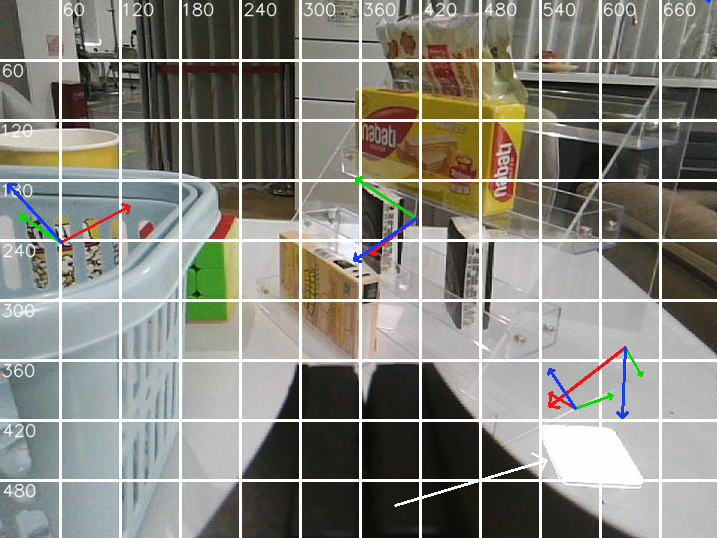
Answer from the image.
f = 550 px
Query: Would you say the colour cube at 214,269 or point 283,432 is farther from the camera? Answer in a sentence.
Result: The colour cube at 214,269 is the farther one.
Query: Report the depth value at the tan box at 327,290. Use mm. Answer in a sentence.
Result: I'd say 523 mm.
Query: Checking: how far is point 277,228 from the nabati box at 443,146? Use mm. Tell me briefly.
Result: Looks like 441 mm.
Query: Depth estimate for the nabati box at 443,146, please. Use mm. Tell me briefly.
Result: 486 mm or so.
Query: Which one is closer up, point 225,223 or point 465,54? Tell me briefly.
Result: Closer: point 465,54
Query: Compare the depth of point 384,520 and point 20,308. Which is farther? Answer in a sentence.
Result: Point 20,308 is further.
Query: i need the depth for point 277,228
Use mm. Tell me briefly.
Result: Roughly 875 mm.
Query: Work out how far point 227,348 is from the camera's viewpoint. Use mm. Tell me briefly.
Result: About 532 mm from the camera.
